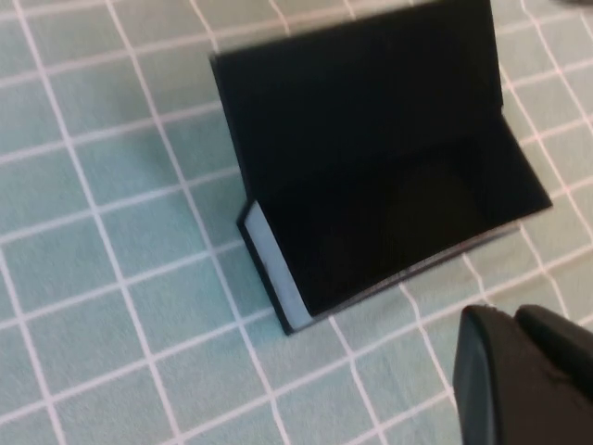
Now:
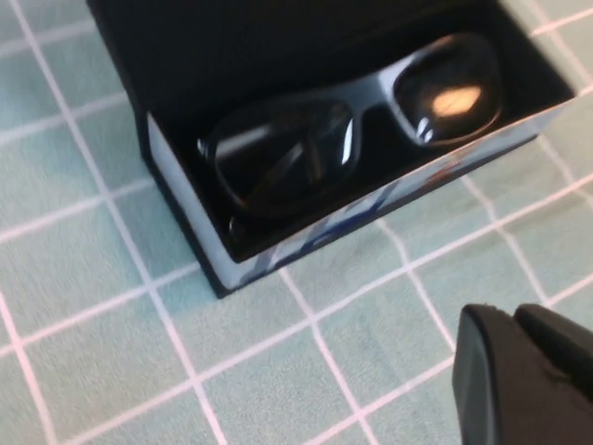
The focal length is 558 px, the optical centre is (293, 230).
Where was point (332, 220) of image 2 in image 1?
[376, 292]
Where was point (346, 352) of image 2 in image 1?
[373, 383]
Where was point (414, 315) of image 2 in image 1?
[421, 359]
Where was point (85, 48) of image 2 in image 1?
[196, 130]
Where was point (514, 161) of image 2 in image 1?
[501, 247]
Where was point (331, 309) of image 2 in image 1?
[364, 350]
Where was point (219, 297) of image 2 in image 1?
[286, 334]
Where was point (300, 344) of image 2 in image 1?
[342, 375]
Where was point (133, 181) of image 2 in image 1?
[230, 241]
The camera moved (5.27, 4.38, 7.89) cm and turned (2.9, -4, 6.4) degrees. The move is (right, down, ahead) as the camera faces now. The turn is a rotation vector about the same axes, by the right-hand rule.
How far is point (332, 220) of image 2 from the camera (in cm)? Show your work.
In image 1: (376, 292)
Lens distortion: small
Corrected for the turn = (376, 292) rotated by (-2.9, 4, -6.4) degrees = (425, 310)
Disparity in x = 425 - 332 = 93 px
Pixels from centre = 425 - 293 = 132 px
Depth = (focal length * move right - pixels from centre * move ahead) / disparity = (558 * 5.27 - 132 * 7.89) / 93 = (2940.66 - 1041.48) / 93 = 1899.18 / 93 = 20.4 cm
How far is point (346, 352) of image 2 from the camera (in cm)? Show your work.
In image 1: (373, 383)
Lens distortion: small
Corrected for the turn = (373, 383) rotated by (-2.9, 4, -6.4) degrees = (433, 404)
Disparity in x = 433 - 346 = 87 px
Pixels from centre = 433 - 293 = 140 px
Depth = (focal length * move right - pixels from centre * move ahead) / disparity = (558 * 5.27 - 140 * 7.89) / 87 = (2940.66 - 1104.6) / 87 = 1836.06 / 87 = 21.1 cm
